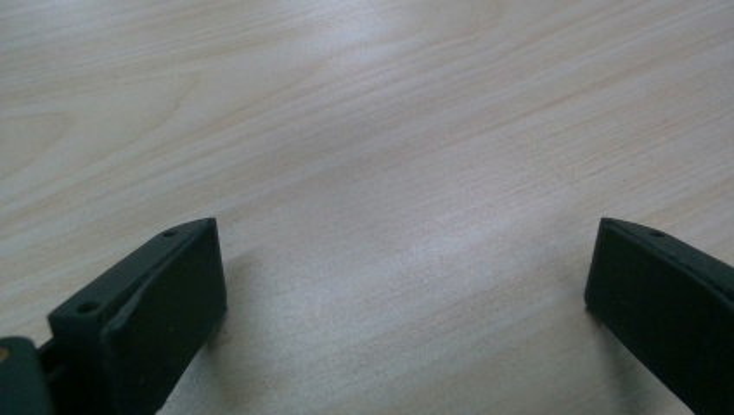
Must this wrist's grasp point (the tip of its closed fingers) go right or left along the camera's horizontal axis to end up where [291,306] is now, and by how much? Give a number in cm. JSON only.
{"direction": "left", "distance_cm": 3.2}

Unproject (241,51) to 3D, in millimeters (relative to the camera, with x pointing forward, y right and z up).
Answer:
(147, -49, 62)

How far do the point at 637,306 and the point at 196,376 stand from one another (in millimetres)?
109

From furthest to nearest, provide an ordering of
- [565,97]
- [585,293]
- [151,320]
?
1. [565,97]
2. [585,293]
3. [151,320]

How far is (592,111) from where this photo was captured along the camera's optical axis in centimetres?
13.5

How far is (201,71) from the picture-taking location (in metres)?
0.143

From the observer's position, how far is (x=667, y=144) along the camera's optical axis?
0.424 ft

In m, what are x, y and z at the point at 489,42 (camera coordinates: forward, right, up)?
(0.149, 0.049, 0.066)

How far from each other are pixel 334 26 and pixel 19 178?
125 mm

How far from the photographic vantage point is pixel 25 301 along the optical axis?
110mm

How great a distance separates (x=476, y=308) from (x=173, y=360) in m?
0.079

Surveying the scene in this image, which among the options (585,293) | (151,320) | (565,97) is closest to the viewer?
(151,320)

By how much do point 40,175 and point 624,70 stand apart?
0.703 feet

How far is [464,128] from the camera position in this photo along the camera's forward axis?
0.132 metres

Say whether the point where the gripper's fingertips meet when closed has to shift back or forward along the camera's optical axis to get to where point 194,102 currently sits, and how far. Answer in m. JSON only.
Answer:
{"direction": "forward", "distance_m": 0.024}

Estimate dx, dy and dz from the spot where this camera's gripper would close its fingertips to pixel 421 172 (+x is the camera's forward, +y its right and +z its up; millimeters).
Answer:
(13, 9, 19)

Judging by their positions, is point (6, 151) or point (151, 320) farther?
point (6, 151)

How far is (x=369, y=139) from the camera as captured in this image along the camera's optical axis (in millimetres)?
132

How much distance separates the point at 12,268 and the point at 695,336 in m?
0.173

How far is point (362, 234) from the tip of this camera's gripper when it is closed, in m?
0.012

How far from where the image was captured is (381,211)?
12.1cm

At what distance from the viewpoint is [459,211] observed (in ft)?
0.397

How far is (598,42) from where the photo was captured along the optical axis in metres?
0.150

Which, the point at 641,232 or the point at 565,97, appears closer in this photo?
the point at 641,232

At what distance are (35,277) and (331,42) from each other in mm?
128

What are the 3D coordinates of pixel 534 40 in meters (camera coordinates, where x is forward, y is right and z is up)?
(0.150, 0.067, 0.067)

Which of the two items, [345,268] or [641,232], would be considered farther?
[345,268]
